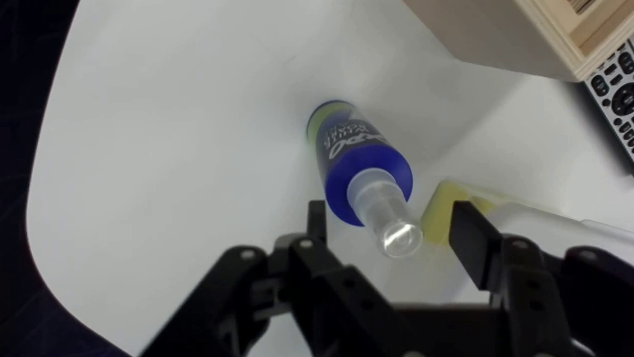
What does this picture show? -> A black gripper reaches toward a blue bottle with a clear cap on a white table, with a wooden box, a remote control and a yellow and white object nearby.
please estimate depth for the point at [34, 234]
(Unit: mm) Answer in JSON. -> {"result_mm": 336}
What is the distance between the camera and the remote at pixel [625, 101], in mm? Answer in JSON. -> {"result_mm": 336}
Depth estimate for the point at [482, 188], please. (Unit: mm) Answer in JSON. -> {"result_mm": 379}
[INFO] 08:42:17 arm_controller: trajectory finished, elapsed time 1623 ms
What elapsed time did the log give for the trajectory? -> 1623 ms
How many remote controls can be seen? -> There is one remote control, partly in view.
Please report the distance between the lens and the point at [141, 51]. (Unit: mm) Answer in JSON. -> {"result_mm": 295}
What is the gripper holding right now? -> The gripper doesn't appear to be holding anything.
